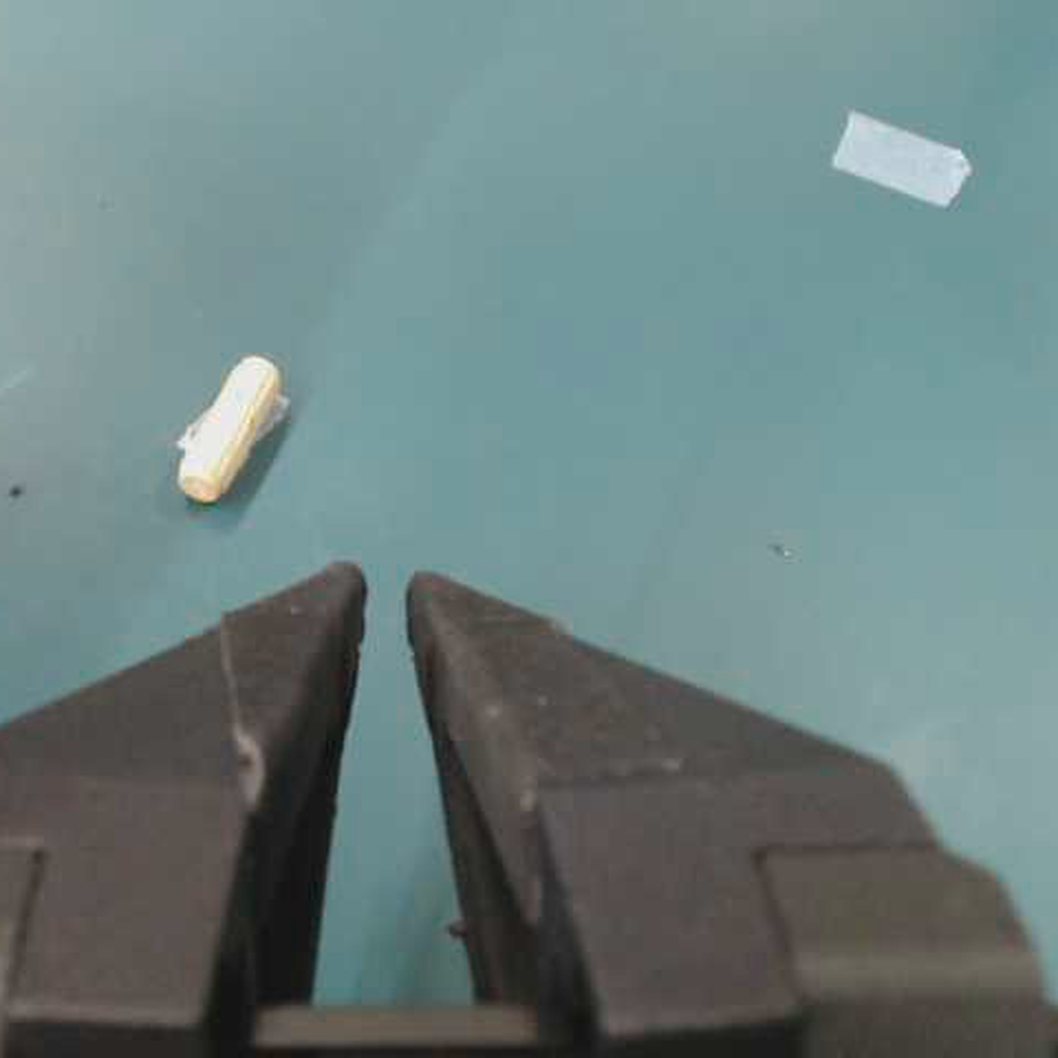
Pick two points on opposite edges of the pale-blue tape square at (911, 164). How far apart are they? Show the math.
Actual size ≈ 2.6 cm
Opposite edges: (840, 139), (966, 184)
Apparent size = √((966 - 840)² + (184 - 139)²) = 134 px
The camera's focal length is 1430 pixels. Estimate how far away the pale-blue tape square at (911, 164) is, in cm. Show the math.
Depth = focal length × actual size / apparent size = 1430 × 2.6 / 134 = 27.7 cm
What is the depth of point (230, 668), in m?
0.116
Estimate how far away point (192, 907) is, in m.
0.088
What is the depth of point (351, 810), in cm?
19.2
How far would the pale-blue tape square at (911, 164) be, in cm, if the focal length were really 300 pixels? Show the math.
Depth = focal length × actual size / apparent size = 300 × 2.6 / 134 = 5.8 cm
